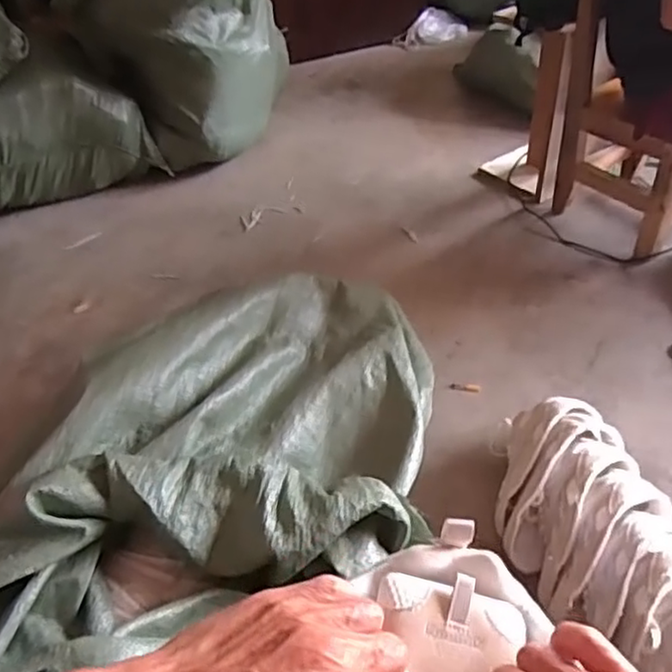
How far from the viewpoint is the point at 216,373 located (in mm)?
981

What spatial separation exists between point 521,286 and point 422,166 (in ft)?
1.808

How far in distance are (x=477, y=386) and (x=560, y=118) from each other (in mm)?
662

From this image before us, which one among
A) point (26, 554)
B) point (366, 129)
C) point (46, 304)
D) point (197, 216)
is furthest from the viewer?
point (366, 129)

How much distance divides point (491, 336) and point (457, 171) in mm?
624

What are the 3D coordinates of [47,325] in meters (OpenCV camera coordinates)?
(-0.615, -0.023, 1.357)

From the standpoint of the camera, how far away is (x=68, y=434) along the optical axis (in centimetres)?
83.7

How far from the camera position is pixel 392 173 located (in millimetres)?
1735

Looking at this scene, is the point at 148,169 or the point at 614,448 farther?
the point at 148,169

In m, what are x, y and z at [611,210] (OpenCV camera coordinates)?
(0.648, -0.299, 1.555)

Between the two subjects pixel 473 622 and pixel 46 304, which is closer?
pixel 473 622

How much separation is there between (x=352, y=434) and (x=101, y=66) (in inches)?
50.47

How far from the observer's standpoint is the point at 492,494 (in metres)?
0.973

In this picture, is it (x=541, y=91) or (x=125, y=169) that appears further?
(x=125, y=169)

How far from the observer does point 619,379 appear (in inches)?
45.28

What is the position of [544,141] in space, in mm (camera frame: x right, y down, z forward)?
(484, -455, 1519)

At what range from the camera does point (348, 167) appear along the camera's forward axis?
1766mm

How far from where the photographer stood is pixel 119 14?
4.883ft

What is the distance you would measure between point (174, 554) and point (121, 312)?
0.709 meters

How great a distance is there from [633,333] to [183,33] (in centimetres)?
120.6

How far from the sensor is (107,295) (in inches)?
56.17

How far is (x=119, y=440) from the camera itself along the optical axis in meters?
0.867

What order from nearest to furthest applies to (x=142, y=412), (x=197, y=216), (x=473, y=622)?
(x=473, y=622) → (x=142, y=412) → (x=197, y=216)
